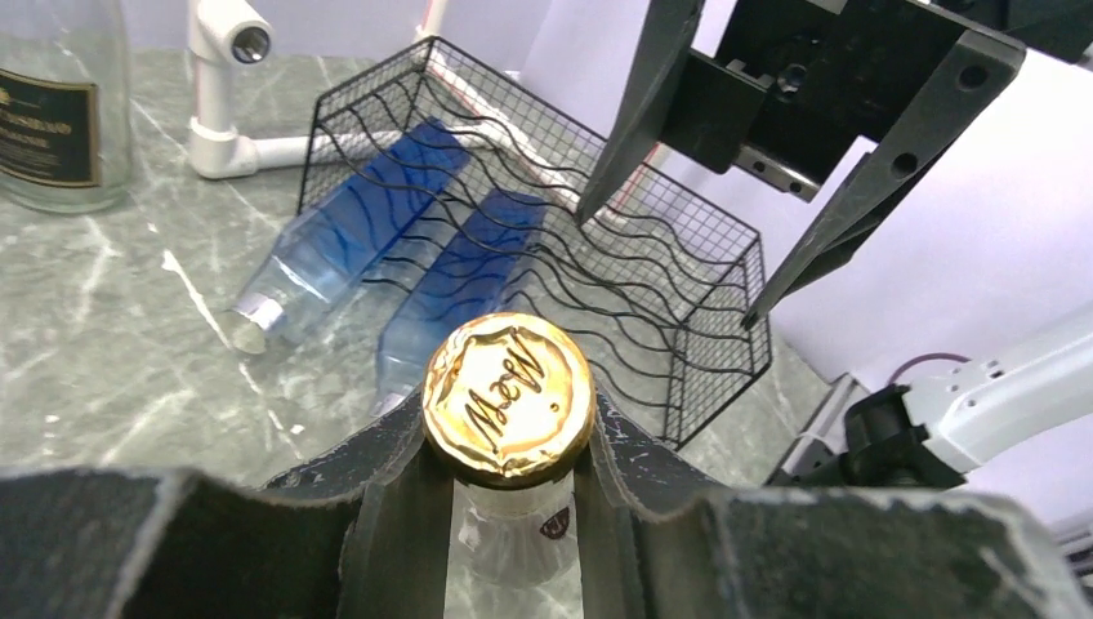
* **the silver cap physical width (metres):** 0.027
* **the blue bottle at column 331, row 244 aperture needed (metres):** 0.057
* **foreground pick, the silver cap vs the blue bottle at column 331, row 244:** silver cap
* **lens-to-wine bottle at column 66, row 136 distance (metres):** 0.350
* **the silver cap at column 255, row 316–the blue bottle at column 331, row 244 distance (metres):** 0.080
